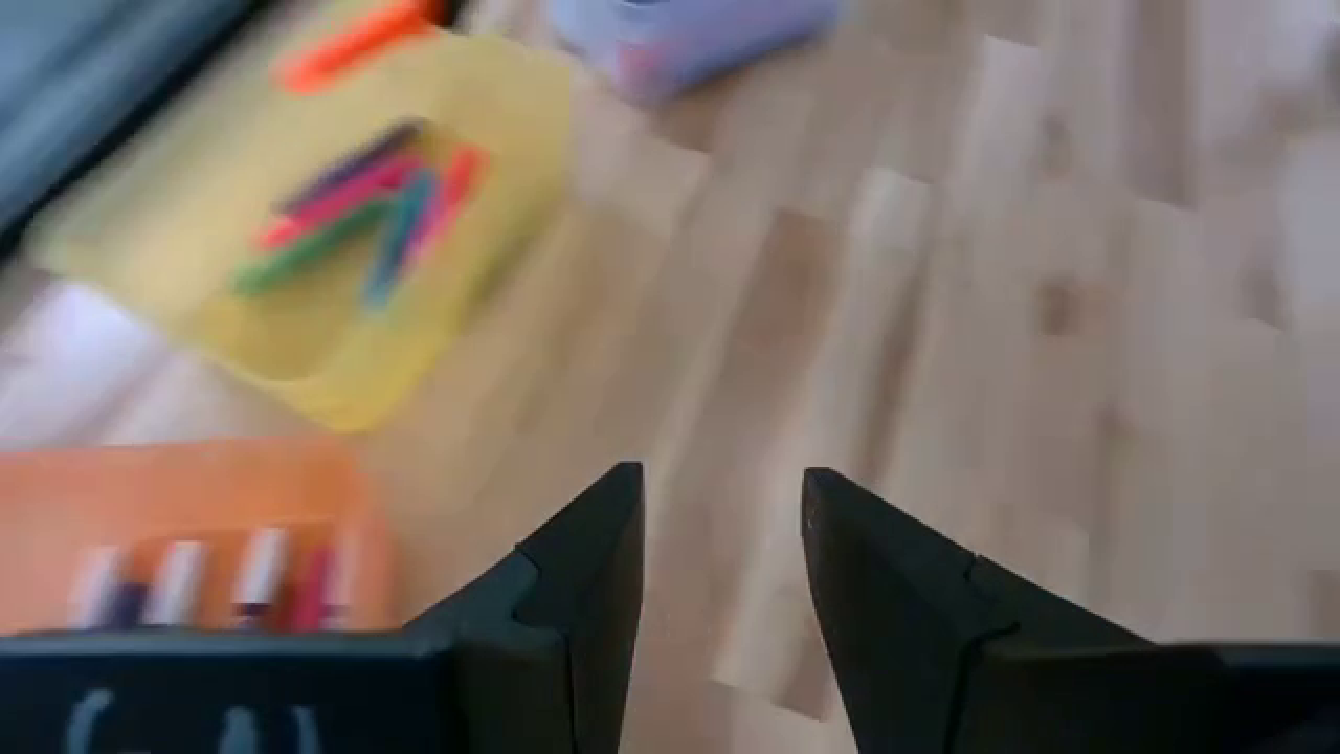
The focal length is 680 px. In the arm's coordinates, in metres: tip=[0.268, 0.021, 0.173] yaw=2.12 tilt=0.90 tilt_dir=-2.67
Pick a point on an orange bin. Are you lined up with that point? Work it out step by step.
Orange bin: pixel (137, 499)
Where the gripper would land, going straight down: (660, 671)
Error right in the image ≈ -0.186 m
Error up in the image ≈ 0.046 m
Image right, in the arm's axes = (cos(yaw), sin(yaw)) = (cos(2.12), sin(2.12)) = (-0.522, 0.853)
Image up, in the arm's axes = (-sin(yaw), cos(yaw)) = (-0.853, -0.522)
Move = error right × image right + error up × image up = -0.186 × (-0.522, 0.853) + 0.046 × (-0.853, -0.522) = (0.058, -0.183) m
New position = tip + move = (0.268, 0.021) + (0.058, -0.183) = (0.326, -0.162) m
Distance to move = √(0.058² + (-0.183)²) = 0.192 m
Lined up (within 0.02 m)? 0.192 ≥ 0.02, so no
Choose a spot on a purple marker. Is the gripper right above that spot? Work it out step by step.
Purple marker: pixel (398, 137)
Where the gripper would land, going straight down: (660, 671)
Error right in the image ≈ -0.142 m
Error up in the image ≈ 0.251 m
Image right, in the arm's axes = (cos(yaw), sin(yaw)) = (cos(2.12), sin(2.12)) = (-0.522, 0.853)
Image up, in the arm's axes = (-sin(yaw), cos(yaw)) = (-0.853, -0.522)
Move = error right × image right + error up × image up = -0.142 × (-0.522, 0.853) + 0.251 × (-0.853, -0.522) = (-0.140, -0.252) m
New position = tip + move = (0.268, 0.021) + (-0.140, -0.252) = (0.128, -0.231) m
Distance to move = √((-0.140)² + (-0.252)²) = 0.288 m
Lined up (within 0.02 m)? 0.288 ≥ 0.02, so no
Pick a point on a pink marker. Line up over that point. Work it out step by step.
Pink marker: pixel (384, 176)
Where the gripper would land, going straight down: (660, 671)
Error right in the image ≈ -0.143 m
Error up in the image ≈ 0.221 m
Image right, in the arm's axes = (cos(yaw), sin(yaw)) = (cos(2.12), sin(2.12)) = (-0.522, 0.853)
Image up, in the arm's axes = (-sin(yaw), cos(yaw)) = (-0.853, -0.522)
Move = error right × image right + error up × image up = -0.143 × (-0.522, 0.853) + 0.221 × (-0.853, -0.522) = (-0.114, -0.237) m
New position = tip + move = (0.268, 0.021) + (-0.114, -0.237) = (0.154, -0.216) m
Distance to move = √((-0.114)² + (-0.237)²) = 0.263 m
Lined up to begin with (within 0.02 m)? 0.263 ≥ 0.02, so no
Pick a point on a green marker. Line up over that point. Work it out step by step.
Green marker: pixel (281, 264)
Where the gripper would land, going straight down: (660, 671)
Error right in the image ≈ -0.179 m
Error up in the image ≈ 0.167 m
Image right, in the arm's axes = (cos(yaw), sin(yaw)) = (cos(2.12), sin(2.12)) = (-0.522, 0.853)
Image up, in the arm's axes = (-sin(yaw), cos(yaw)) = (-0.853, -0.522)
Move = error right × image right + error up × image up = -0.179 × (-0.522, 0.853) + 0.167 × (-0.853, -0.522) = (-0.049, -0.240) m
New position = tip + move = (0.268, 0.021) + (-0.049, -0.240) = (0.219, -0.219) m
Distance to move = √((-0.049)² + (-0.240)²) = 0.245 m
Lined up to begin with (within 0.02 m)? 0.245 ≥ 0.02, so no
